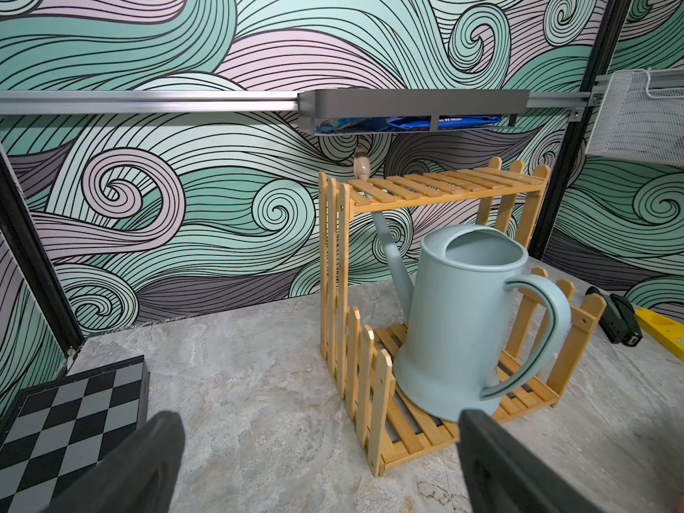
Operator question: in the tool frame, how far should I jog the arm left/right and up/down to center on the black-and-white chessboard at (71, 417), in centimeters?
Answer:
Shift 31.4 centimeters left and 24.3 centimeters down.
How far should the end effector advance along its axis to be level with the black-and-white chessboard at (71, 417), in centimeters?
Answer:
The black-and-white chessboard at (71, 417): 17.9 centimeters.
